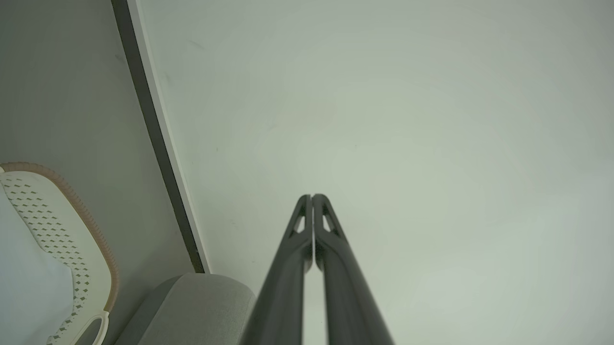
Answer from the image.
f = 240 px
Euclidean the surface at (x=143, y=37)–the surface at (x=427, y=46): 70 cm
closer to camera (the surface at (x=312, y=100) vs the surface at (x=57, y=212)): the surface at (x=57, y=212)
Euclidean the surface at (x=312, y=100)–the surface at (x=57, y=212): 56 cm
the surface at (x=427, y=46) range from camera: 55 cm
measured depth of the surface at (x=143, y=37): 56 cm
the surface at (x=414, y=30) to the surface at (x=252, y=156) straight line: 54 cm
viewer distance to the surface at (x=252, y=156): 72 cm
